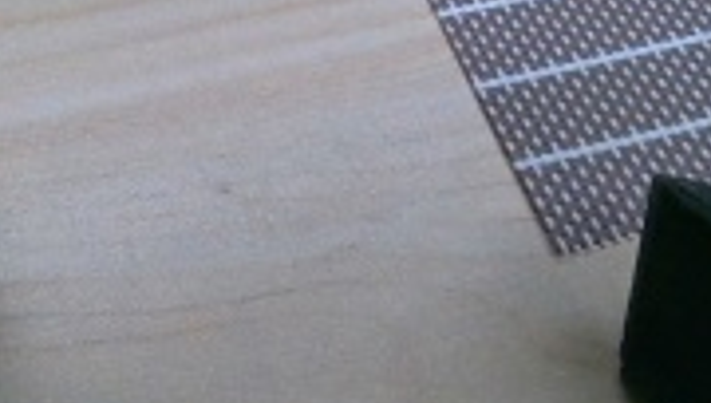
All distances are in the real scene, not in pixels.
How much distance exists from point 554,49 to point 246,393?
0.215ft

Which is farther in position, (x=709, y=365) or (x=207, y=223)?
(x=207, y=223)

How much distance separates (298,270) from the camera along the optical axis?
4.16 inches

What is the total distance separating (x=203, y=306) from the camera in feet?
0.333

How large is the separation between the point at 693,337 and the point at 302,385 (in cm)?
4.0

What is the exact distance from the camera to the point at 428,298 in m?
0.107

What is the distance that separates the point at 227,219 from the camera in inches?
4.21

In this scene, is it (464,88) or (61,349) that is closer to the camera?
(61,349)

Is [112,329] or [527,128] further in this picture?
[527,128]

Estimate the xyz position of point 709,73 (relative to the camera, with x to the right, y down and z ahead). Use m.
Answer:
(0.048, -0.018, 0.129)

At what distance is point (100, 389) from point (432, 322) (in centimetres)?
4.0

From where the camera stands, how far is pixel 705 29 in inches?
5.20

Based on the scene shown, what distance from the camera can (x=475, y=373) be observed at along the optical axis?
104 millimetres

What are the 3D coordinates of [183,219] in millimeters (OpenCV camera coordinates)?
(-22, 2, 106)

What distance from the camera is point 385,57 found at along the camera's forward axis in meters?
0.122

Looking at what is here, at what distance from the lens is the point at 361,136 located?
0.379 feet

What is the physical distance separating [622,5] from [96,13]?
0.249 feet

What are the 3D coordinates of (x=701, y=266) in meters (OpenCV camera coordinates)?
(0.031, 0.006, 0.085)

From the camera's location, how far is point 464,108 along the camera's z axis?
12.0 centimetres
